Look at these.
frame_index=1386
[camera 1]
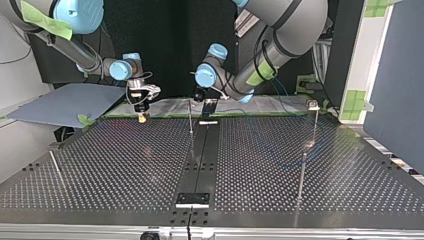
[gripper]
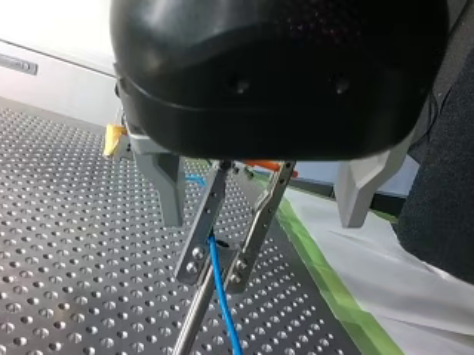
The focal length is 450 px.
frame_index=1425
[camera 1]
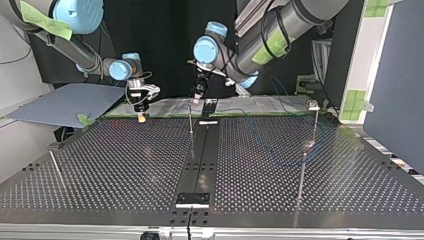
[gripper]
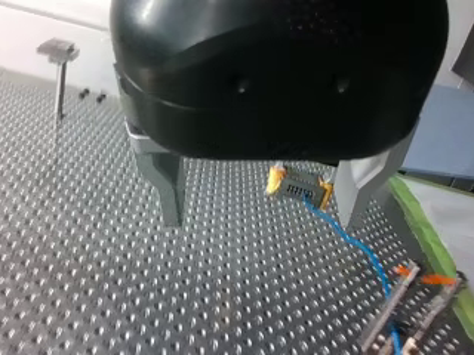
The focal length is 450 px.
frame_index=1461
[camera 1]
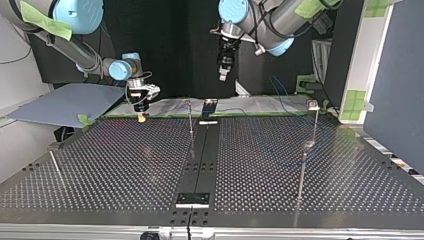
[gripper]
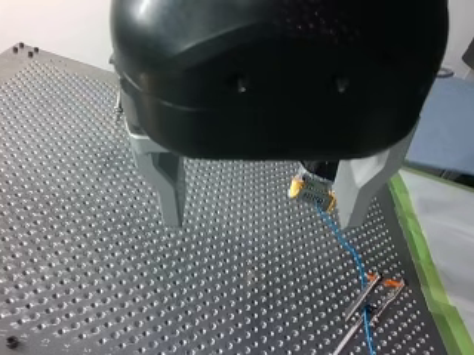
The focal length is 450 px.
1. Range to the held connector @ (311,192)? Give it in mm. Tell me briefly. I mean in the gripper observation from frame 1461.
About 613 millimetres.
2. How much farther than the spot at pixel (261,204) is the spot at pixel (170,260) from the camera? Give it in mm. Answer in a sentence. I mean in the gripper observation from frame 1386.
The spot at pixel (170,260) is farther by 231 millimetres.
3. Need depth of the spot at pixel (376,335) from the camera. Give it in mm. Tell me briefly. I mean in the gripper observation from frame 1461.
Approximately 570 millimetres.
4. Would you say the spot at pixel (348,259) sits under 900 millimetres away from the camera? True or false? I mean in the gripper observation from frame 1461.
True.
